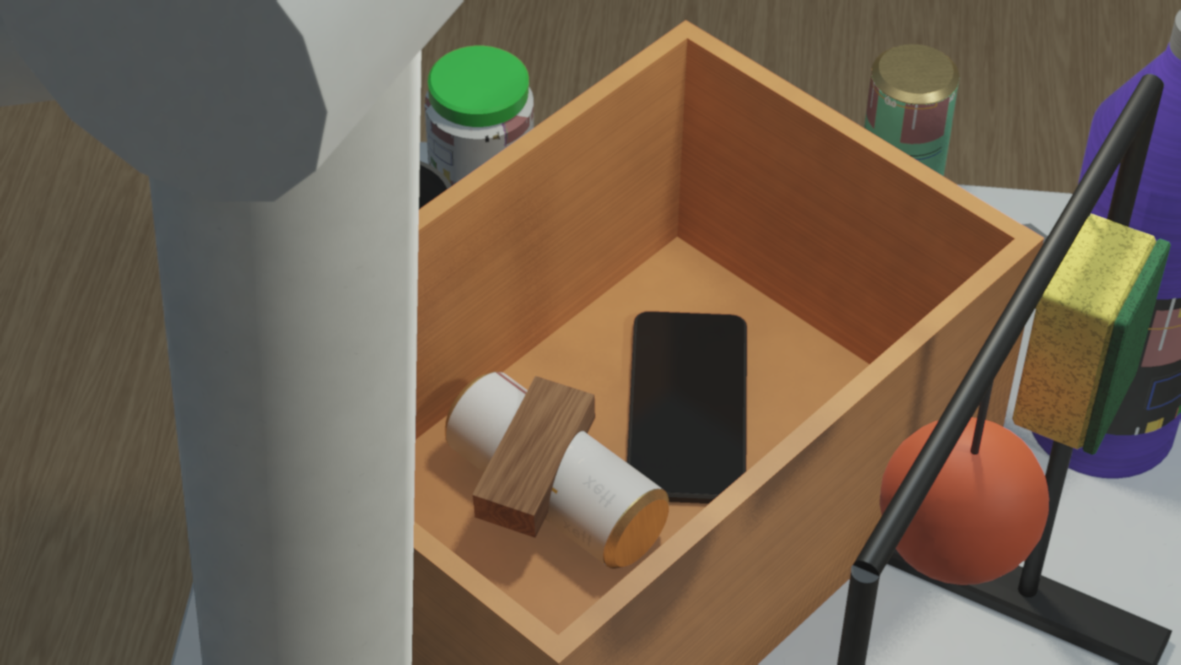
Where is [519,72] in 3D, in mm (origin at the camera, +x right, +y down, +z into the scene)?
(-44, -161, 1465)

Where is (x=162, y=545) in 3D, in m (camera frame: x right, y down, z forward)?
(-0.404, 0.201, 2.240)

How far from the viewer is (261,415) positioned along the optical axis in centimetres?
69.9

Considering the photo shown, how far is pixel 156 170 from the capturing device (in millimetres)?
609

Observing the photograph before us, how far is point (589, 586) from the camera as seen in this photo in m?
1.333

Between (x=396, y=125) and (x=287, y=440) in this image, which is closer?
(x=396, y=125)

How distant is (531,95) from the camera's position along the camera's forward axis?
147.8cm

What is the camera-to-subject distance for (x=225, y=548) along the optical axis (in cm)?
76.1

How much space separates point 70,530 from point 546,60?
0.806 meters

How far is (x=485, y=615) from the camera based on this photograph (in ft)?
3.699

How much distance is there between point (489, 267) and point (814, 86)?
137.3cm

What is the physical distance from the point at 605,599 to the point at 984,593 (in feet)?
0.956

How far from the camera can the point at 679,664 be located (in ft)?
3.984

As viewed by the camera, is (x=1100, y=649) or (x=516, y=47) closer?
(x=1100, y=649)

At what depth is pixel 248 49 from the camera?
557 mm

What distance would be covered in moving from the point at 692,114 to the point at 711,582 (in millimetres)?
354

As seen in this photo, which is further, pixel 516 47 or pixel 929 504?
pixel 516 47
